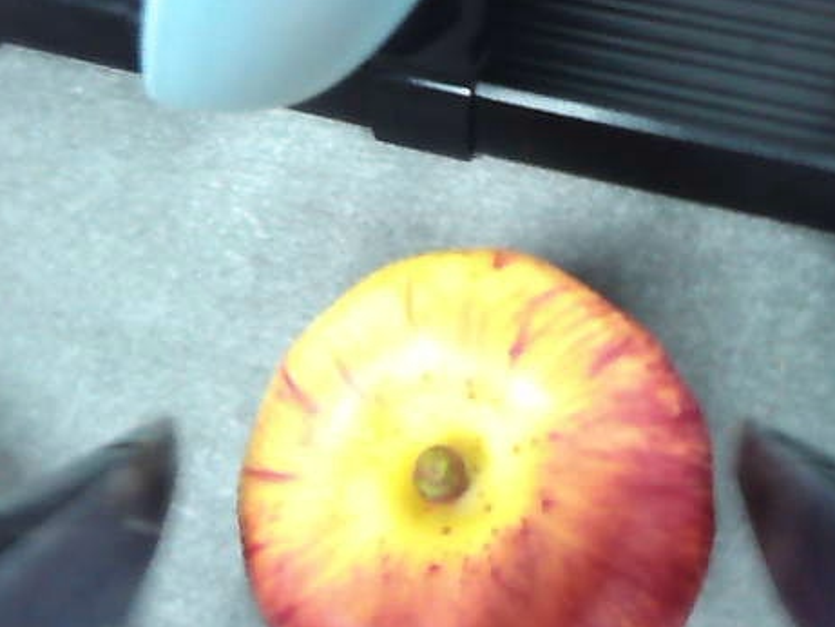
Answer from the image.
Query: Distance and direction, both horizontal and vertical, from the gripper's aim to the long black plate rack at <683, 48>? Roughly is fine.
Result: Right: 5 cm; up: 5 cm.
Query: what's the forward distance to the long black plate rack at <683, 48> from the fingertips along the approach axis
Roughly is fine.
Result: 8 cm.
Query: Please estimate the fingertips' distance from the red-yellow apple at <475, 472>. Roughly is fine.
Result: 3 cm.
